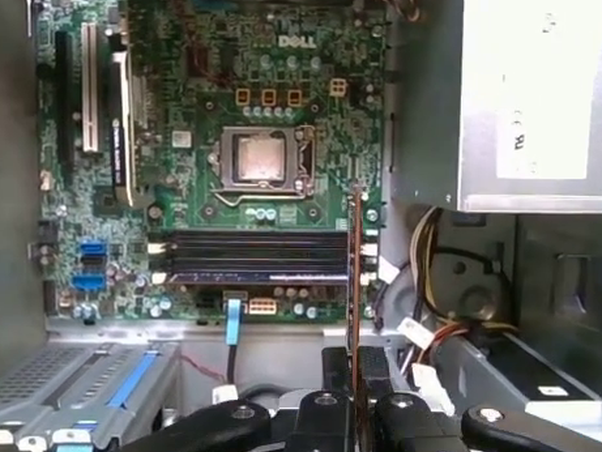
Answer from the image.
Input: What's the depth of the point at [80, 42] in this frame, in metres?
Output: about 0.360 m
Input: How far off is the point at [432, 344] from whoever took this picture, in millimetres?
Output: about 364 mm
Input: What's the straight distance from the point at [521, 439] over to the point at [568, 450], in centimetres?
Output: about 0.9 cm
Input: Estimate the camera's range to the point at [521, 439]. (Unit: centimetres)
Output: about 10.3 cm
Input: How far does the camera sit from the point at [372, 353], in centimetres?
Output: about 16.0 cm
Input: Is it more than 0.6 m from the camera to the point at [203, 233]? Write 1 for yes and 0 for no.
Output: 0
